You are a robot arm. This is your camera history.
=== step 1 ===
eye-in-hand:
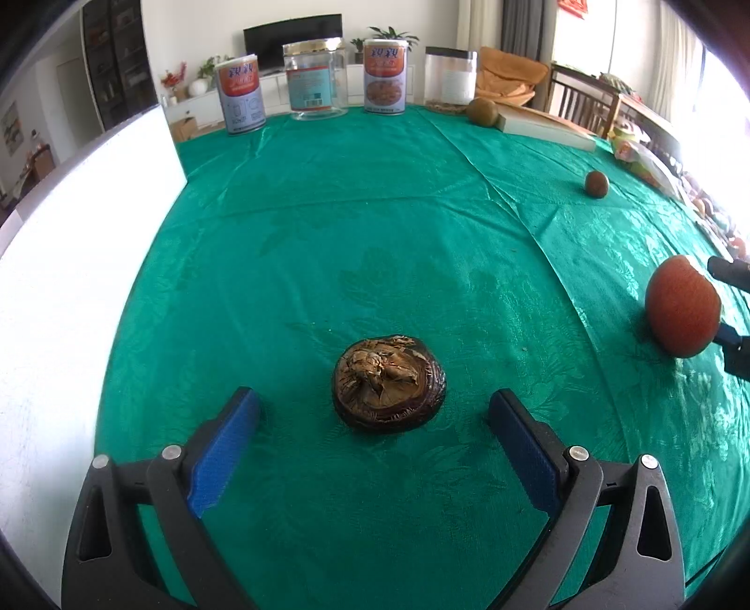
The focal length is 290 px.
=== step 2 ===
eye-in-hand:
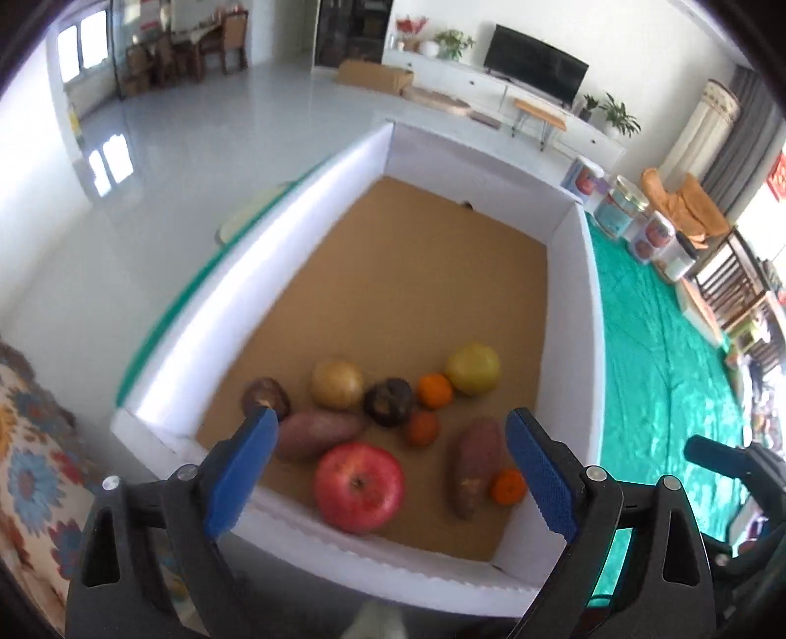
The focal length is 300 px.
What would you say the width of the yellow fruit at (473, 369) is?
4.6cm
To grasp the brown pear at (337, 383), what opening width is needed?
4.3cm
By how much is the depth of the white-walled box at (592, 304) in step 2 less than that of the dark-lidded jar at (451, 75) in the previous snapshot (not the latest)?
8.1cm
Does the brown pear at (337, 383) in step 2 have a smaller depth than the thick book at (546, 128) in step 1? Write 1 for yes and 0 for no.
1
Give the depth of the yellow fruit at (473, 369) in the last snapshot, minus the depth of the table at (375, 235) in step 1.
6.5cm
